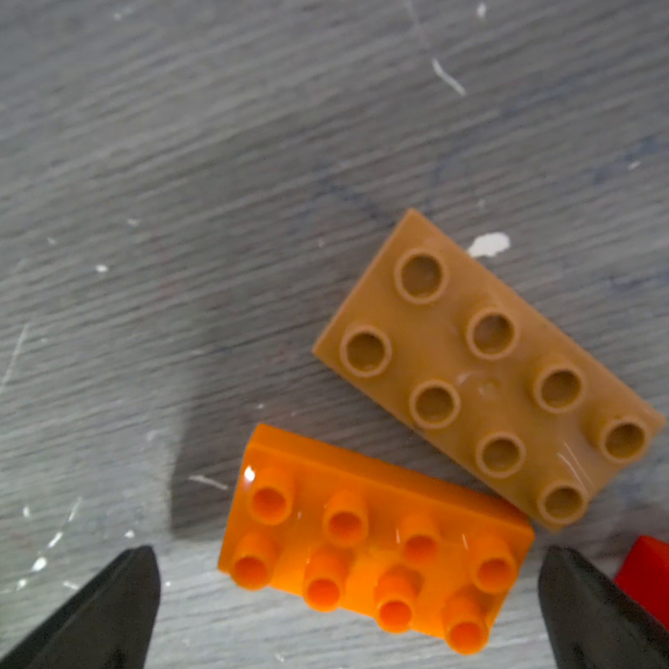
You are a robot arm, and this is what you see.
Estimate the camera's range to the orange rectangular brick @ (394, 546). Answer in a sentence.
The camera sees the orange rectangular brick @ (394, 546) at a depth of 0.089 meters.

